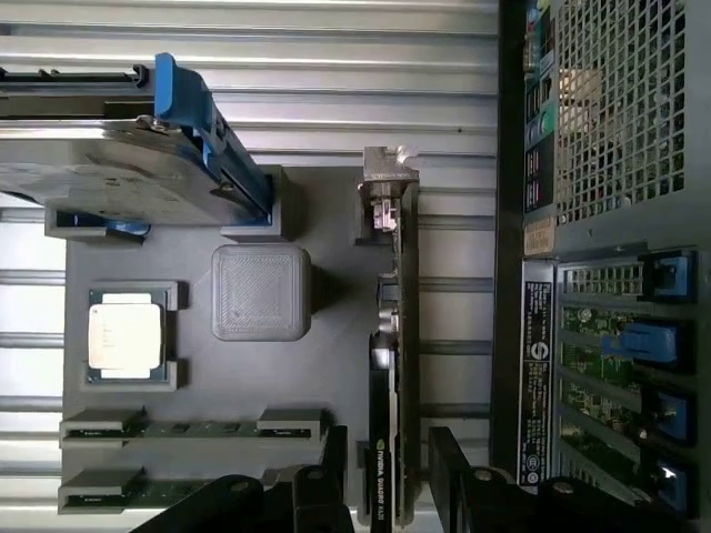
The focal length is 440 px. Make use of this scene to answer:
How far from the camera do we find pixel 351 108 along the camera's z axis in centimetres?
27.7

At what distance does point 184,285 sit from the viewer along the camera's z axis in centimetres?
26.5

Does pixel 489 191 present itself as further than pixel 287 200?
Yes

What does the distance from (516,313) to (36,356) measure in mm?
295

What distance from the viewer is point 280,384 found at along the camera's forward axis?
263 millimetres

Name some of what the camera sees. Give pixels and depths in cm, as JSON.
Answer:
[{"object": "gpu", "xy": [392, 334], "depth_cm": 19.4}, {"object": "grey block", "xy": [261, 291], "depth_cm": 12.7}, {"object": "silver hard drive", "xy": [100, 168], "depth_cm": 14.8}, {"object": "grey fixture", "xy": [278, 388], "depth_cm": 26.3}, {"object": "square processor chip", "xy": [127, 334], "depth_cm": 24.9}]

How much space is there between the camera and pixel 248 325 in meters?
0.13

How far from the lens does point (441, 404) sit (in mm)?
268

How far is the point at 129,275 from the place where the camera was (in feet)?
0.87

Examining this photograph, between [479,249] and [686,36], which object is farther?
[479,249]

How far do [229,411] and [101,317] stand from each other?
0.301 ft

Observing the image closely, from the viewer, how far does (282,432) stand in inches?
9.51

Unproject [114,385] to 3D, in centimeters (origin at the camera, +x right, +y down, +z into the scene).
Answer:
(-13.8, 6.6, 25.0)

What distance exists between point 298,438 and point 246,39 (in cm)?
24.7

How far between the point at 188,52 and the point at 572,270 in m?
0.27

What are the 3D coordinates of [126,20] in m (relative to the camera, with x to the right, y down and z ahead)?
(-0.147, -0.162, 0.279)

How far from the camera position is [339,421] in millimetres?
262

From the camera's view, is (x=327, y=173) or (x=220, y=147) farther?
(x=327, y=173)
